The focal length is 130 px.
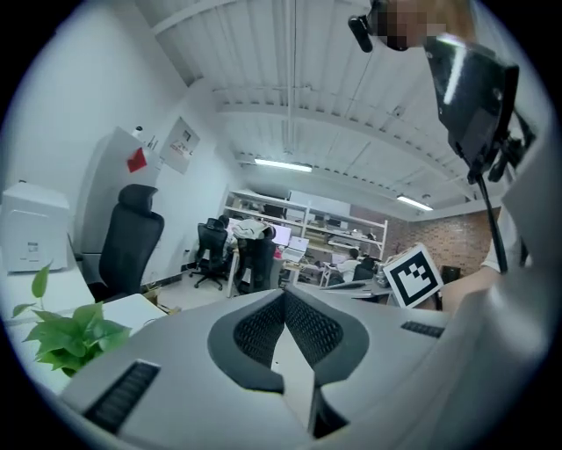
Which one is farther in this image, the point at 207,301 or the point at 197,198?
the point at 197,198

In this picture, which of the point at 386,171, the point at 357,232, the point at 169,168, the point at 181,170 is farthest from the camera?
the point at 357,232

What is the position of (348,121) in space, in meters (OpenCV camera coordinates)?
(0.897, -1.363, 1.439)

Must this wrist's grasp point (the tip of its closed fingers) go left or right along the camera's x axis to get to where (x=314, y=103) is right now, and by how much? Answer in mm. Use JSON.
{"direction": "right", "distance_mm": 414}

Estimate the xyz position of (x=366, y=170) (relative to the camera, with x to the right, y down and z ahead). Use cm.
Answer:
(178.2, -109.2, 242.0)

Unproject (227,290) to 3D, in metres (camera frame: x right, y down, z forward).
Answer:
(-0.796, 1.009, 1.729)

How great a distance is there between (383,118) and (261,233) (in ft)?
6.964

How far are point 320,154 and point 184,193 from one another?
2.464 metres

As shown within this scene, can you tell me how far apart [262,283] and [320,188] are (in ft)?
9.020

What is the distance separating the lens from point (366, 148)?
1.847 m

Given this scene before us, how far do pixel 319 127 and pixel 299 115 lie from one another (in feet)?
1.413

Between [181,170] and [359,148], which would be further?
[359,148]

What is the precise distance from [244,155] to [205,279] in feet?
9.425

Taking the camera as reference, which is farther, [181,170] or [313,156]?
[313,156]

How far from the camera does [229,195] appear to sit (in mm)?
3052

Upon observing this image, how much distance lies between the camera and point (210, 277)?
2001 mm

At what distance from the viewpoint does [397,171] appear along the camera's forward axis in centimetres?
207.0

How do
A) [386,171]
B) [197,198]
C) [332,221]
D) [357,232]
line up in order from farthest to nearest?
[332,221], [357,232], [386,171], [197,198]

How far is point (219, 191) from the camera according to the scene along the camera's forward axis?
2.547 meters

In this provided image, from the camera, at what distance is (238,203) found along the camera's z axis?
113.65 inches

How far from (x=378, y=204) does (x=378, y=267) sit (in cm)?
388.9

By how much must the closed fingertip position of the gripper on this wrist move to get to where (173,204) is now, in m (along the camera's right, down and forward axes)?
(-1.386, -0.273, 1.282)

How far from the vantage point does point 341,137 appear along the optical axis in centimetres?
182.8

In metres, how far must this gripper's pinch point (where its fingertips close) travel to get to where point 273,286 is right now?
1.468

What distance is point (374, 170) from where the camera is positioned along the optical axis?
232.4 cm

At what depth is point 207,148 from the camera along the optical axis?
173.9 centimetres

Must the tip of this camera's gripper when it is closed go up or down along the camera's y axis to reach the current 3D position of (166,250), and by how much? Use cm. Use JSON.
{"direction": "down", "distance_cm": 31.9}
